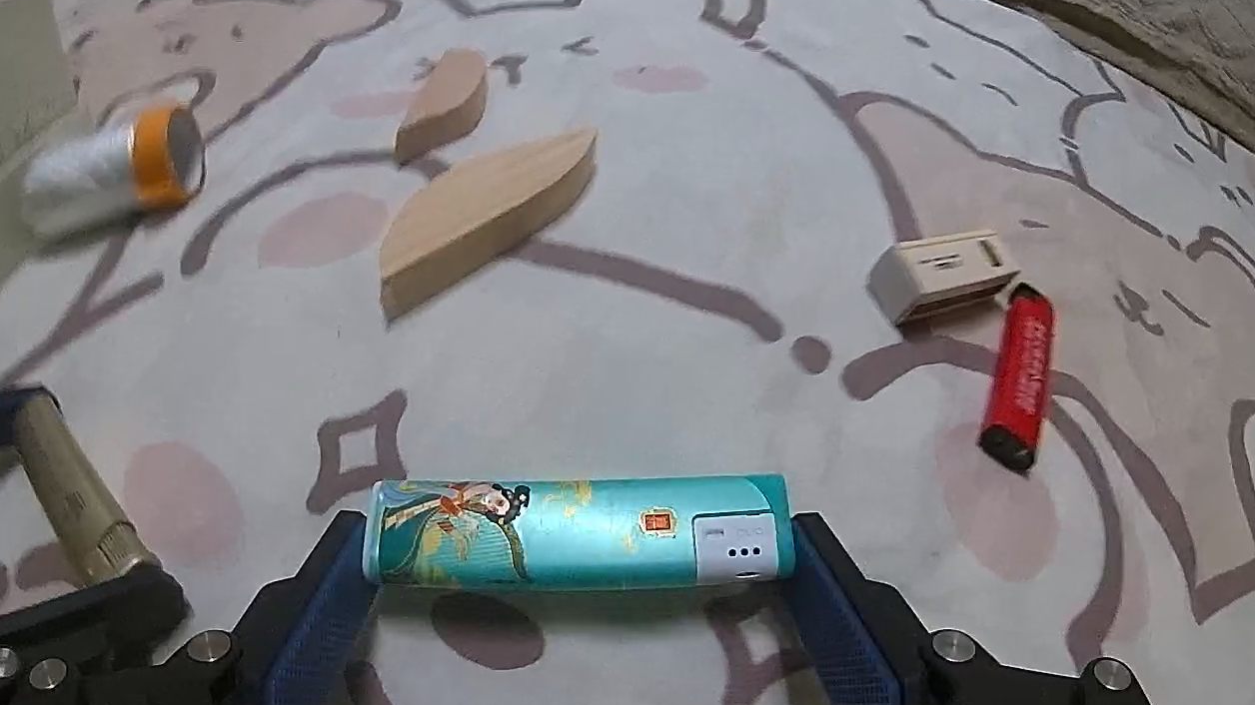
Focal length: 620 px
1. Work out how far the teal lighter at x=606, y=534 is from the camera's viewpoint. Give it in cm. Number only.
10.6
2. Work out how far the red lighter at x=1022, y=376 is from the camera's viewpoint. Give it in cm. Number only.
14.8
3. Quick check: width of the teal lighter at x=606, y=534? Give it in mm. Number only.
20
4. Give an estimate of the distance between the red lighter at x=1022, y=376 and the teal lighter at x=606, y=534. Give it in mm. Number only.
135
